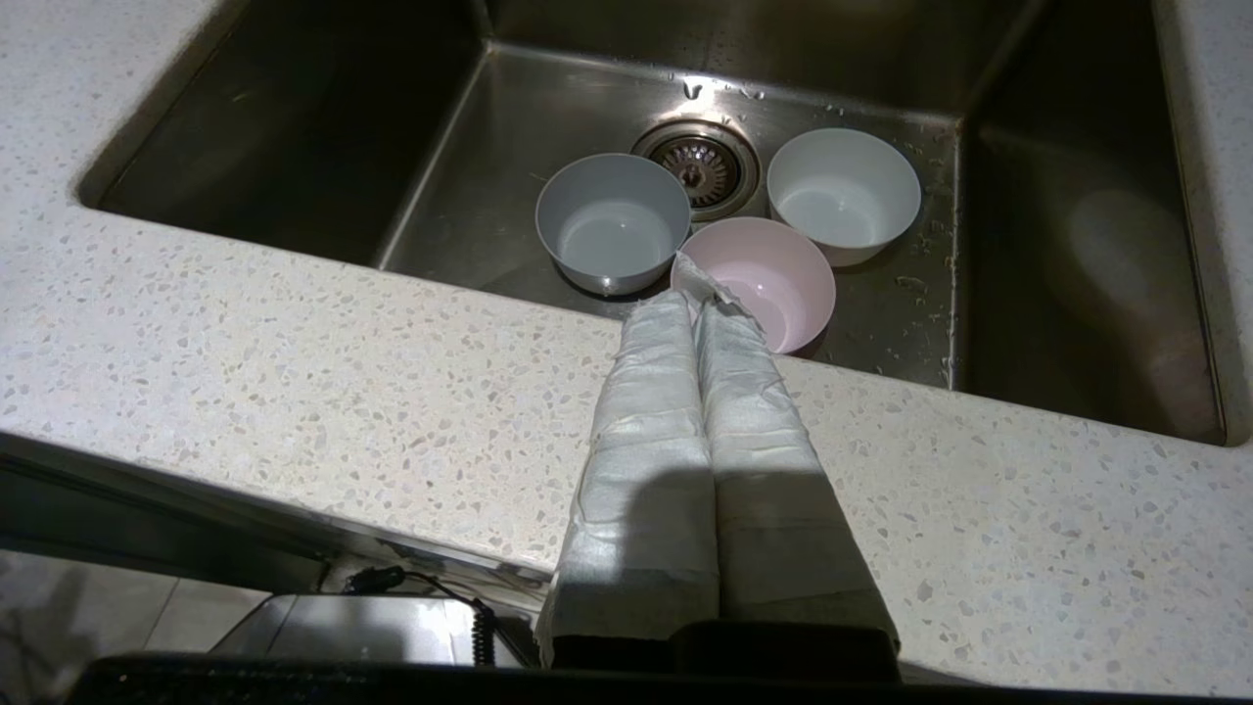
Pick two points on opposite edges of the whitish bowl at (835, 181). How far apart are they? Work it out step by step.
Real size ≈ 12.0 cm
Edges: (789, 140), (897, 237)
Apparent size = √((897 − 789)² + (237 − 140)²) = 145 px
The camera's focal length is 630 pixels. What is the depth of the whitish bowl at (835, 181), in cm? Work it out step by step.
Depth = focal length × real size / apparent size = 630 × 12.0 / 145 = 52.1 cm
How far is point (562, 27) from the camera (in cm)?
58.8
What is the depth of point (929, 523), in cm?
20.6
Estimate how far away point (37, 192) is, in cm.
28.1
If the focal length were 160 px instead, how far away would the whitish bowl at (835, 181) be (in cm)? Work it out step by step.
Depth = focal length × real size / apparent size = 160 × 12.0 / 145 = 13.2 cm
